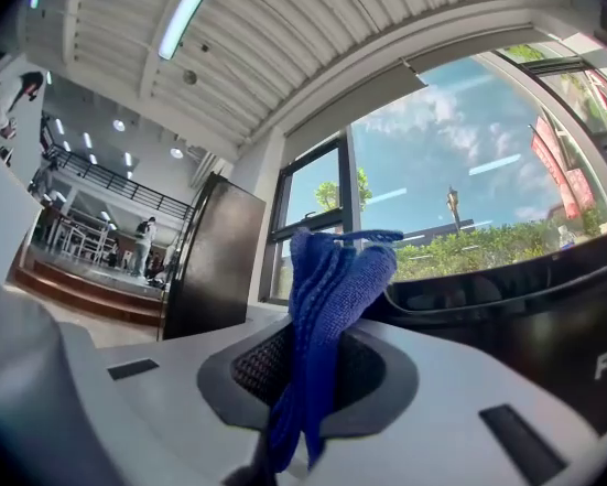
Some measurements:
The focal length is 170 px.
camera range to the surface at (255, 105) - 1.955 meters
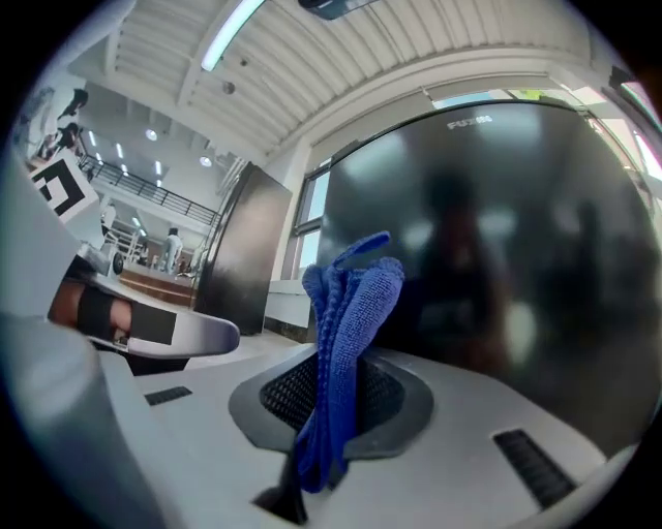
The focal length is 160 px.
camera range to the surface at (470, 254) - 0.088 meters
